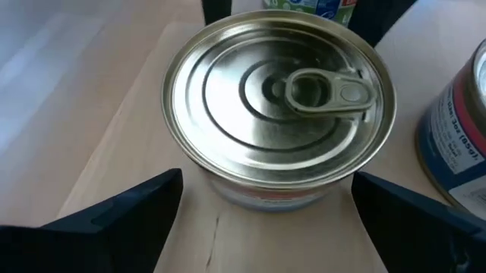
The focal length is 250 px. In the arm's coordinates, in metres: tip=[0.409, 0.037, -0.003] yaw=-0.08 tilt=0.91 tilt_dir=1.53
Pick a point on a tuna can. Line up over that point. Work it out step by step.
Tuna can: pixel (279, 93)
Where the gripper would land: (267, 181)
Offset right in the picture ~ 0.004 m
Offset up in the picture ~ 0.022 m
Picture right, in the arm's axes = (cos(yaw), sin(yaw)) = (cos(-0.08), sin(-0.08)) = (0.997, -0.080)
Picture up, in the arm's axes = (-sin(yaw), cos(yaw)) = (0.080, 0.997)
Move = offset right * picture right + offset up * picture up = 0.004 * (0.997, -0.080) + 0.022 * (0.080, 0.997) = (0.006, 0.022) m
Target = tip + move = (0.409, 0.037) + (0.006, 0.022) = (0.415, 0.059) m
Distance to move = sqrt(0.006**2 + 0.022**2) = 0.023 m
Already lined up (within 0.02 m)? 0.023 >= 0.02, so no
